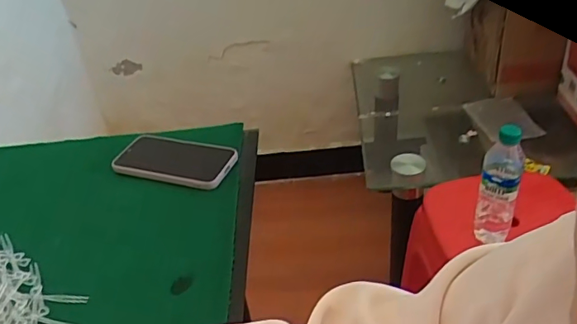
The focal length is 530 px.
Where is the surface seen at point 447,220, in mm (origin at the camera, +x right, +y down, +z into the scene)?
(315, 115, 1041)

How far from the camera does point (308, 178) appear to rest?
1.792 metres

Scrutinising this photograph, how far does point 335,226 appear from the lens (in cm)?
158.0

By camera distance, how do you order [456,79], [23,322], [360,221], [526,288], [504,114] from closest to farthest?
[526,288] < [23,322] < [504,114] < [456,79] < [360,221]

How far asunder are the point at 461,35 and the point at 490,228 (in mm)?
642

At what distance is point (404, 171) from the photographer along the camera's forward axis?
45.31 inches

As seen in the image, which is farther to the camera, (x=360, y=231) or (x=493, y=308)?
(x=360, y=231)

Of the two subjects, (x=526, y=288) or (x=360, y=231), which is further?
(x=360, y=231)

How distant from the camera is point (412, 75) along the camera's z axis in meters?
1.406

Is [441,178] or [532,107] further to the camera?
[532,107]

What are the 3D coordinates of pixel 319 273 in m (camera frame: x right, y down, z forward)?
(0.088, 0.317, 1.501)

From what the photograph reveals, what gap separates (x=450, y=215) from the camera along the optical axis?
40.89 inches

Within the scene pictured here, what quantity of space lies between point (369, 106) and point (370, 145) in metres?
0.169

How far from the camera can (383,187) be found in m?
1.126

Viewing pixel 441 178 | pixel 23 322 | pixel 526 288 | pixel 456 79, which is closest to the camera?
pixel 526 288

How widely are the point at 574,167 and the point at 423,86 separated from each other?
0.455 m

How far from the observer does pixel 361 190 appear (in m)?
1.688

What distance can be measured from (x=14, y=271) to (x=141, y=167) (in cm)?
19.1

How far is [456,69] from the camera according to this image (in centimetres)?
140.0

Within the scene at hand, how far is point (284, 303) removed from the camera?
4.668 ft

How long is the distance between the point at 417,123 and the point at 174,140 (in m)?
1.052

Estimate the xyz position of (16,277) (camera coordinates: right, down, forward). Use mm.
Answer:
(-286, 121, 554)

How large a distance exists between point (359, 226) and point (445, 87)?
1.550 feet
